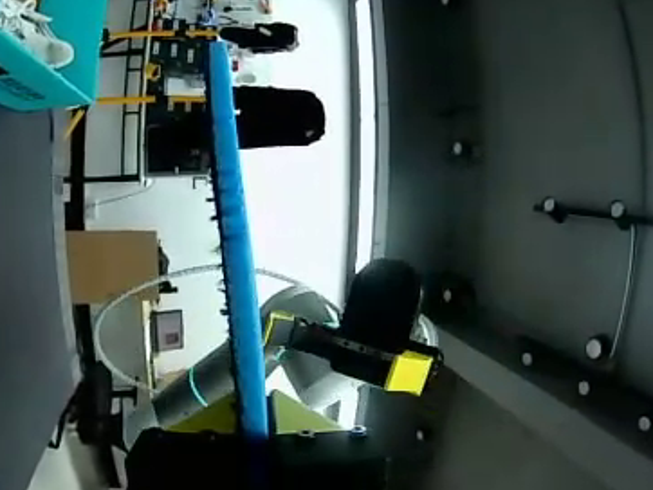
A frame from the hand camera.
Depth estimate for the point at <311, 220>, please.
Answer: 3.41 meters
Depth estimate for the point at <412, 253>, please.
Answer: 3.38 meters
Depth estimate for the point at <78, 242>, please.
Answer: 1.99 meters
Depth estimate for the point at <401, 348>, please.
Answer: 0.32 meters
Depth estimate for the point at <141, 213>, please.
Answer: 2.86 meters
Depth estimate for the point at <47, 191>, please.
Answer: 0.67 meters
